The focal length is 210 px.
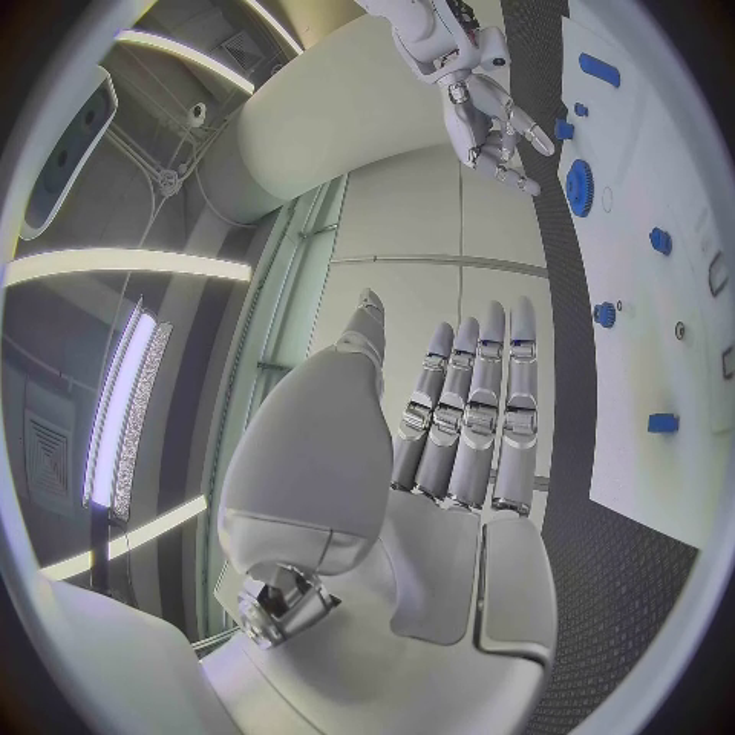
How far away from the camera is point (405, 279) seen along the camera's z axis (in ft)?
3.564

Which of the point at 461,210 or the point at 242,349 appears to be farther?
the point at 242,349

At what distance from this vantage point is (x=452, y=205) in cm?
104.8

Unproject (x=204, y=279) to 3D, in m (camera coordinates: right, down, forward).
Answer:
(-1.697, -0.748, 1.658)

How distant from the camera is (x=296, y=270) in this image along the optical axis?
182.6cm

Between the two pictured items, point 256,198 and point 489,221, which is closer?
point 489,221

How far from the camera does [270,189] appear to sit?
1421 mm

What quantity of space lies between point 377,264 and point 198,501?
1871 millimetres

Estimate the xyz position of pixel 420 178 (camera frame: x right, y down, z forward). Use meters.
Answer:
(0.336, -1.044, 1.164)

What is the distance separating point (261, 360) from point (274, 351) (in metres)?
0.184

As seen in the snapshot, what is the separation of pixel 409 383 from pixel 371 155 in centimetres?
130.3

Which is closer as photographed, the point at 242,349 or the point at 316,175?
the point at 316,175

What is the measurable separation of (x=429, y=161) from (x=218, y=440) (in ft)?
7.918

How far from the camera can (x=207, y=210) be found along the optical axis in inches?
60.23

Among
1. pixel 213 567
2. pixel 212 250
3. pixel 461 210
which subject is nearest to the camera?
pixel 461 210

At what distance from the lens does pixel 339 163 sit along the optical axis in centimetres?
123.6

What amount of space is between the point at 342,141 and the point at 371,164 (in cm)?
33.2

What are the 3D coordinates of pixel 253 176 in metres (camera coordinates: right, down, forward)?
(-0.977, -1.297, 1.294)

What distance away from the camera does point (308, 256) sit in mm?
1801

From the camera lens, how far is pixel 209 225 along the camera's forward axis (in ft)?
5.235

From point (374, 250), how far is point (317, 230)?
97.8 centimetres

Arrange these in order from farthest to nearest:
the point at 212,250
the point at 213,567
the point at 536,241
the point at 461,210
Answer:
the point at 212,250, the point at 213,567, the point at 461,210, the point at 536,241

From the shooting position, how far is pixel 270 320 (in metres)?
1.822
